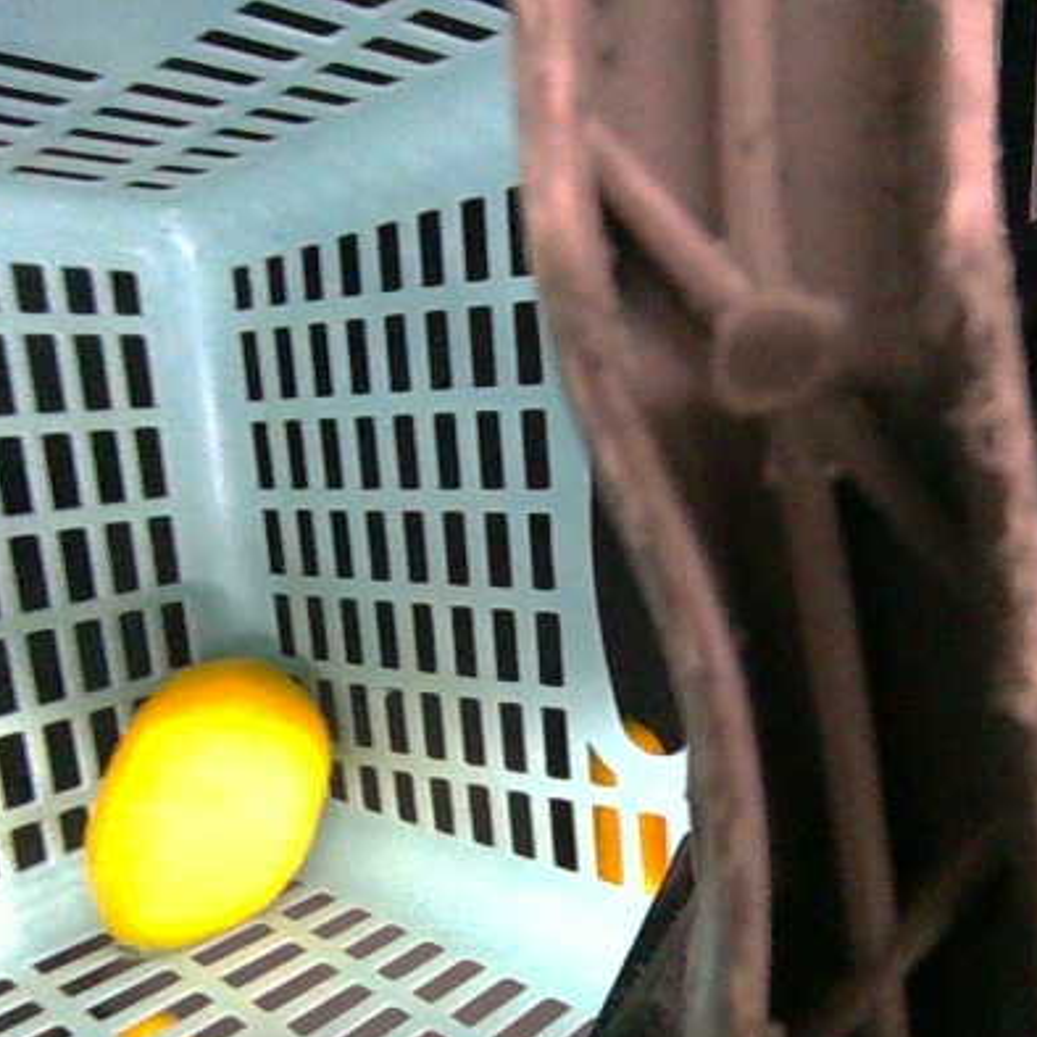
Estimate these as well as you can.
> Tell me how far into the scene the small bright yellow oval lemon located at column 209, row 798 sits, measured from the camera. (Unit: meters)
0.288
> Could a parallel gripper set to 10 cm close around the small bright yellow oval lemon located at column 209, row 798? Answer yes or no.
Yes
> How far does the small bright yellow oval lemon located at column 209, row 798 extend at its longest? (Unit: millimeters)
85
